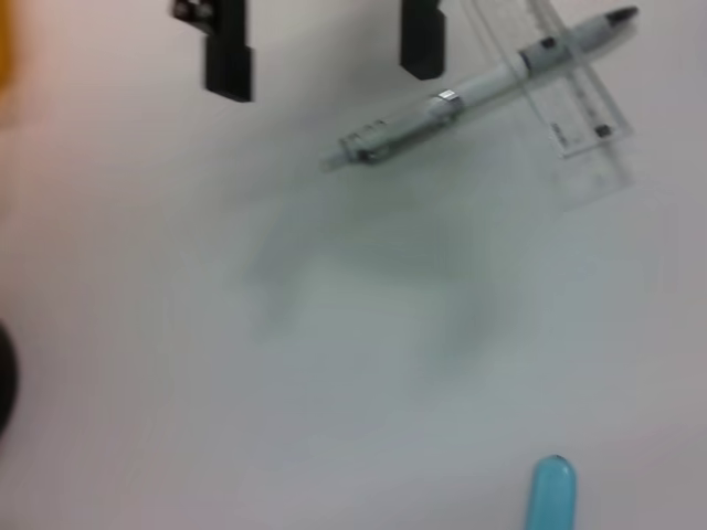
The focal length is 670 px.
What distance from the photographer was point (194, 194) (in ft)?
0.998

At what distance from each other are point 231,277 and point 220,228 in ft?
0.080

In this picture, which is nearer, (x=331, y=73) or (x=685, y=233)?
(x=685, y=233)

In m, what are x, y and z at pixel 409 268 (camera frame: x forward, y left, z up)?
(0.278, -0.026, 0.000)

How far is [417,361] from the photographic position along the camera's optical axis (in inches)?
10.44

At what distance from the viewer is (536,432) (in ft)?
0.823

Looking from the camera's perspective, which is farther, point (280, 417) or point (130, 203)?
point (130, 203)

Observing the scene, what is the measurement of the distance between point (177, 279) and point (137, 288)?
0.058ft

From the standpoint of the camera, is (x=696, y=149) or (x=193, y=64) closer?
(x=696, y=149)

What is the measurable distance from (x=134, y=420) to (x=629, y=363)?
0.637ft

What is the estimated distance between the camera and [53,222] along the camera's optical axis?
309 millimetres

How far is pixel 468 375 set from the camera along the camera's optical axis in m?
0.261

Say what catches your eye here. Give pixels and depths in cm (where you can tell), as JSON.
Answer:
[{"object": "pen", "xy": [425, 116], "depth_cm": 29.2}, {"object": "clear ruler", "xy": [580, 93]}]

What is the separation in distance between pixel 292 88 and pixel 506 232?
0.121 m

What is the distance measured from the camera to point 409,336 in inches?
10.59

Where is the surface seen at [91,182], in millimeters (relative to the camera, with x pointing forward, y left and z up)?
(314, 118, 39)

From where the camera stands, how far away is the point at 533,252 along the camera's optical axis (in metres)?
0.273

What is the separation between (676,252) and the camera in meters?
0.265
